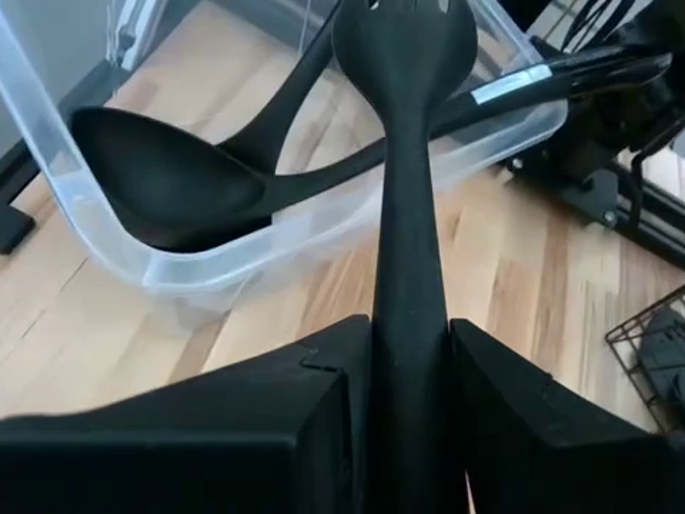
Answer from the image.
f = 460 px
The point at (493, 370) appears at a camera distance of 3.0 inches.
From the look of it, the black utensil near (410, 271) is 4.1 inches from the camera.
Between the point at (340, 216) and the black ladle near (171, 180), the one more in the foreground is the point at (340, 216).
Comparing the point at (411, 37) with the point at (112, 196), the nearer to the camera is the point at (411, 37).
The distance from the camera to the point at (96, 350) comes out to 10.3 inches.
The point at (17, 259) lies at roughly 10.6 inches from the camera.
